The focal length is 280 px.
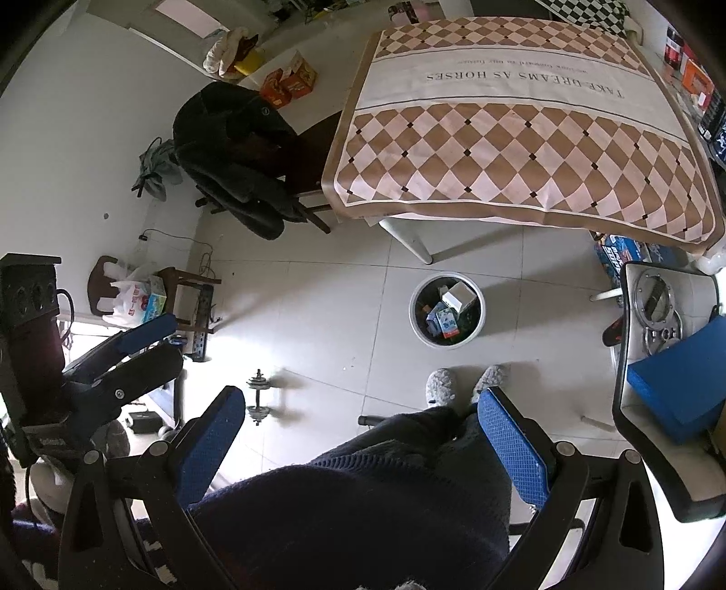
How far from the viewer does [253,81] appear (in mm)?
2206

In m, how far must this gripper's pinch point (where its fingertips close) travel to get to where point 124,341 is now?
0.223

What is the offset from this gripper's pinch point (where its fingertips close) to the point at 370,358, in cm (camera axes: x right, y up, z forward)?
(4.3, -19.3, 114.2)

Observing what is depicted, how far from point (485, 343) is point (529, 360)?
0.201 meters

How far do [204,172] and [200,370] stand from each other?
5.380ft

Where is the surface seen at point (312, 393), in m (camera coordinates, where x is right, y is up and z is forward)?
(-0.250, -0.441, 1.397)

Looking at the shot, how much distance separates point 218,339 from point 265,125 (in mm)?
1460

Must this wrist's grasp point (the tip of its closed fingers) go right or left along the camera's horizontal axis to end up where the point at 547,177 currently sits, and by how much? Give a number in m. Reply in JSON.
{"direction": "right", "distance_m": 0.294}

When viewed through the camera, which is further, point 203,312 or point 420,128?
point 203,312

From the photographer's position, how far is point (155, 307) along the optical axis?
1.425 meters

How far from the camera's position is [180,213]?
1.937 m

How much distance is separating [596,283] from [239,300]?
6.542 feet

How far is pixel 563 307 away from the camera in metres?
0.905

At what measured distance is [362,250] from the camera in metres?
1.365

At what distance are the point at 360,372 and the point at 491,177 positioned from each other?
1.055 m

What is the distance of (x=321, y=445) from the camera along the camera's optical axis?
1335mm

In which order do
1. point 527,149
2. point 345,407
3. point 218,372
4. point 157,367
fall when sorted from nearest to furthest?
1. point 157,367
2. point 527,149
3. point 345,407
4. point 218,372

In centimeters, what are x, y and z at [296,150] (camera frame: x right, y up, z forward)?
(-28.0, 68.6, 106.7)

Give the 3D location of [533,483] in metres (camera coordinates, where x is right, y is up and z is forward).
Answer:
(0.055, -0.056, 0.065)

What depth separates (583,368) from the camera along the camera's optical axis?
0.833 meters

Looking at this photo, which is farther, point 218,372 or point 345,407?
point 218,372

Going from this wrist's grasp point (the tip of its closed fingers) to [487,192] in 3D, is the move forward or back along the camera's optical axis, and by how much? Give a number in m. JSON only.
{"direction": "forward", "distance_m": 0.272}

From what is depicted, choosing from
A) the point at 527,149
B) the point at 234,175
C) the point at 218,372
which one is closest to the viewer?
the point at 527,149

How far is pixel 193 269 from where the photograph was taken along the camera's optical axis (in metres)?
2.111

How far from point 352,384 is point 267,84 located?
2346 millimetres

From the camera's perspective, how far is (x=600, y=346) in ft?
2.648

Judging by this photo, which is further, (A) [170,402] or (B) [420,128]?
(A) [170,402]
